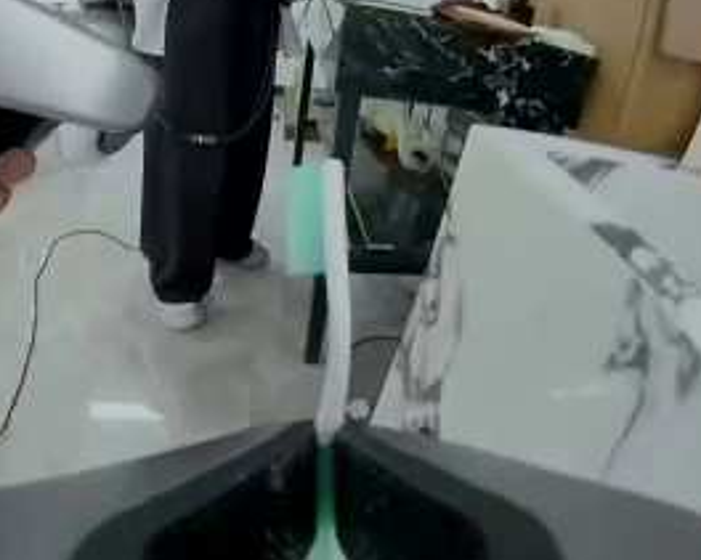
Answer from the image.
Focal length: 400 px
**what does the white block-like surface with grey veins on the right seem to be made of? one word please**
marble

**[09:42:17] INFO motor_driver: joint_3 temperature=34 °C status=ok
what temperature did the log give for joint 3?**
it was 34 °C

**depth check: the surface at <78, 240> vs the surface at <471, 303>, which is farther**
The surface at <78, 240> is the more distant one.

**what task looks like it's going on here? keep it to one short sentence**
the gripper seems to be picking up or moving a toothbrush.

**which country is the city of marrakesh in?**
marrakesh is in morocco.

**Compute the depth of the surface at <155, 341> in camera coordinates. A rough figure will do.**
About 1057 mm from the camera.

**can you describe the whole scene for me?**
it's an indoor room with a shiny pale floor, a white surface on the right and a dark table behind it. someone in black trousers and white shoes is standing in the background, and a thin dark cable runs across the floor. at the bottom, a dark gripper is holding something slim in white and mint green.

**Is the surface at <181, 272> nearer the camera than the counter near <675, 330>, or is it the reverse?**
The counter near <675, 330> sits closer.

